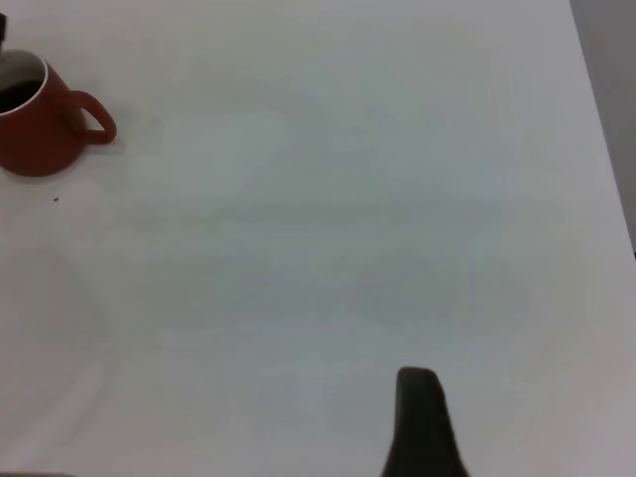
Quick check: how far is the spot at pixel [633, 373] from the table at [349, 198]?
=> Somewhere around 277 mm.
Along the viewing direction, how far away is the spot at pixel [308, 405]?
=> About 472 mm from the camera.
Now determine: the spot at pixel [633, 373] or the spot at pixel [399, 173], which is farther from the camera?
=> Looks like the spot at pixel [399, 173].
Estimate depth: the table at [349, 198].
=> About 568 mm.
